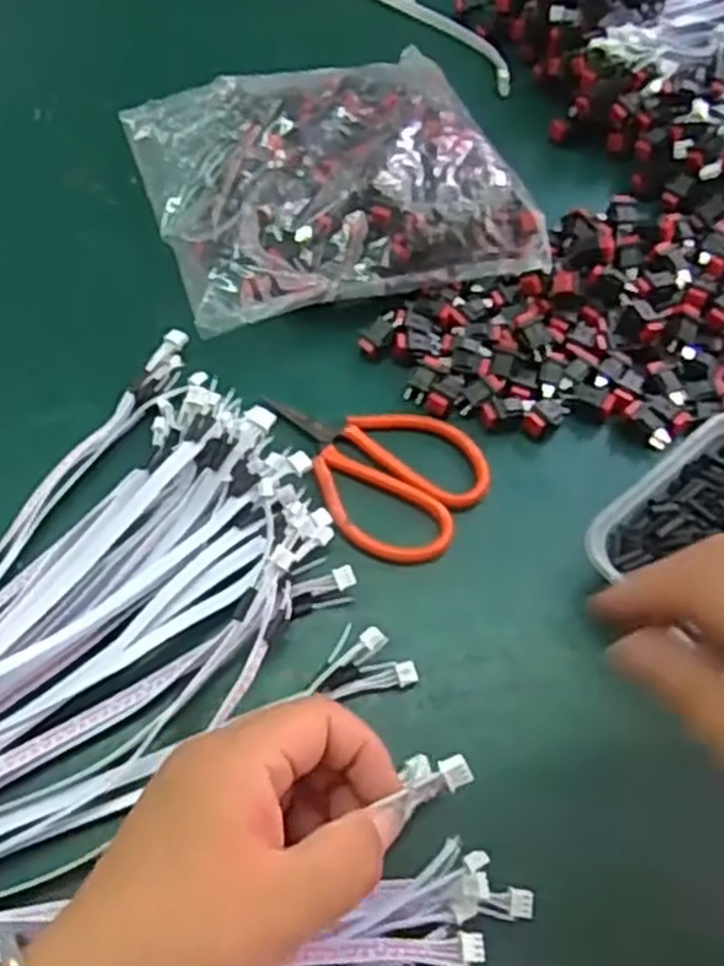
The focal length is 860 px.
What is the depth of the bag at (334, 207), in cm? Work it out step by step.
Edges: (160, 239), (511, 167)
Physical size ≈ 20.1 cm
Size in the image = √((511 - 160)² + (239 - 167)²) = 358 px
Depth = focal length × physical size / size in the image = 860 × 20.1 / 358 = 48.3 cm
